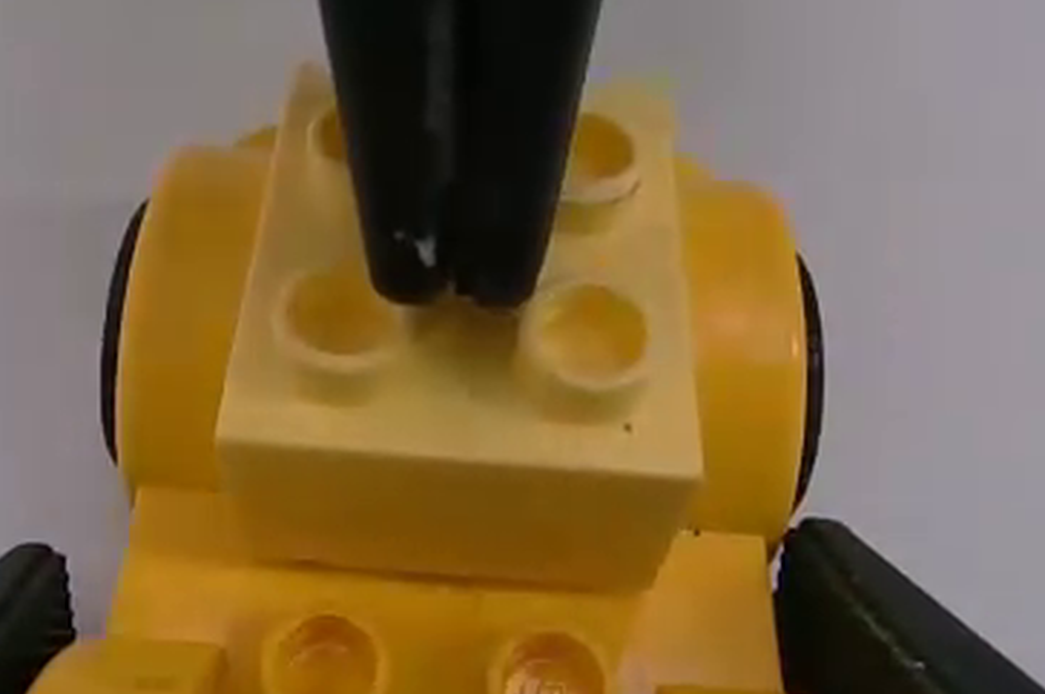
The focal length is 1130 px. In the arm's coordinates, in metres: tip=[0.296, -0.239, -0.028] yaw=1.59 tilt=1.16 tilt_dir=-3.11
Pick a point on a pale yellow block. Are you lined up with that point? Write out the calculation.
Pale yellow block: pixel (455, 454)
Where the gripper would land if it went straight down: (412, 597)
Gap right in the image ≈ 0.004 m
Gap up in the image ≈ 0.000 m
Image right, in the arm's axes = (cos(yaw), sin(yaw)) = (cos(1.59), sin(1.59)) = (-0.019, 1.000)
Image up, in the arm's axes = (-sin(yaw), cos(yaw)) = (-1.000, -0.019)
Move = gap right * image right + gap up * image up = 0.004 * (-0.019, 1.000) + 0.000 * (-1.000, -0.019) = (0.000, 0.004) m
New position = tip + move = (0.296, -0.239) + (0.000, 0.004) = (0.296, -0.235) m
Length of the move = sqrt(0.000^2 + 0.004^2) = 0.004 m
Lined up (within 0.02 m)? 0.004 < 0.02, so yes
